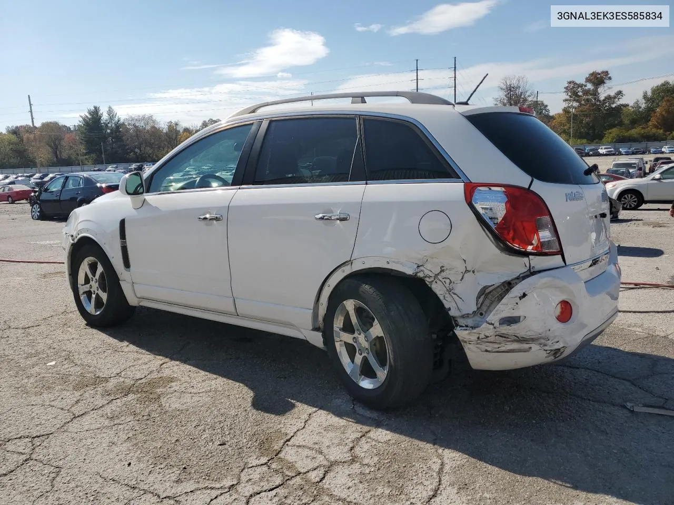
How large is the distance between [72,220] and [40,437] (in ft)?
8.69

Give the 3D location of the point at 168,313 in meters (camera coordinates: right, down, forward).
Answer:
(-1.74, 0.63, 5.68)

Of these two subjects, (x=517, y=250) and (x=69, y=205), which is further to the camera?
(x=69, y=205)

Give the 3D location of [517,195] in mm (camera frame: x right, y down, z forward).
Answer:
(941, -297, 2869)

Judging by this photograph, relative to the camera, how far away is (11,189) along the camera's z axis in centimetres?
3753

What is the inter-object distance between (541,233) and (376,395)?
132 centimetres

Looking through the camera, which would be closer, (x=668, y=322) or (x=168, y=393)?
(x=168, y=393)

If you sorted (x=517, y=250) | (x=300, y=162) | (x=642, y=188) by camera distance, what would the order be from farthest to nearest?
(x=642, y=188) → (x=300, y=162) → (x=517, y=250)

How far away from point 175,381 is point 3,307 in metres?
3.45

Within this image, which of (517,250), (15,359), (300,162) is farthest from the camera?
(15,359)

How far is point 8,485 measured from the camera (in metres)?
2.72

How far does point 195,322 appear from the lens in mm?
5344

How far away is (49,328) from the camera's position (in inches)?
209

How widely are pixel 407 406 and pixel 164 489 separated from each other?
56.6 inches

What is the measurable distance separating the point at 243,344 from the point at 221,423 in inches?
55.9

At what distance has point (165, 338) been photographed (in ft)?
16.1

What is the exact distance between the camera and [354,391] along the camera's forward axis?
11.2 feet

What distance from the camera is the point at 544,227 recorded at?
2.88 metres

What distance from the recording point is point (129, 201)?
4.77 m

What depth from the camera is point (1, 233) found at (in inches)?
613

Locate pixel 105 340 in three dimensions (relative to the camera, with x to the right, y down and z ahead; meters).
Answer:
(-2.05, 0.78, 4.88)

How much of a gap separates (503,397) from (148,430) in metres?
2.16
